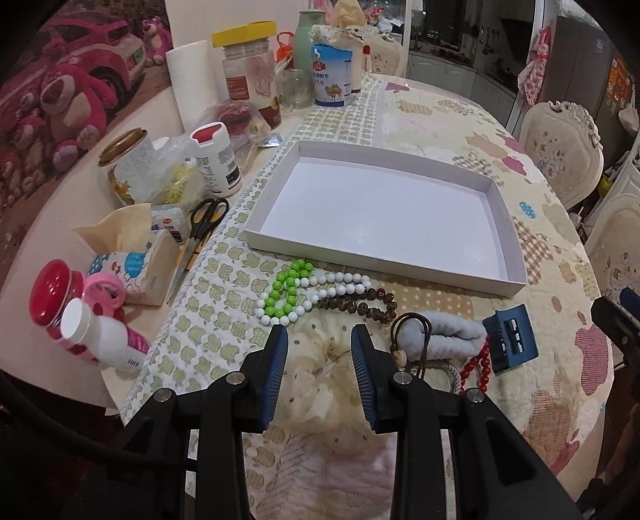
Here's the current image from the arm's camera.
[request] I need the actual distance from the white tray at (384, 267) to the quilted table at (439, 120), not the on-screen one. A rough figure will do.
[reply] 0.53 meters
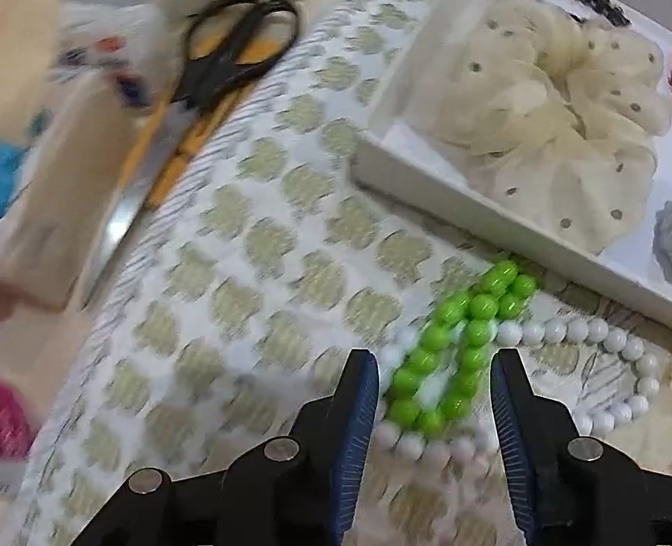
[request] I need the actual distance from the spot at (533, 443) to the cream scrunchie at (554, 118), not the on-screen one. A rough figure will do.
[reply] 0.13 meters
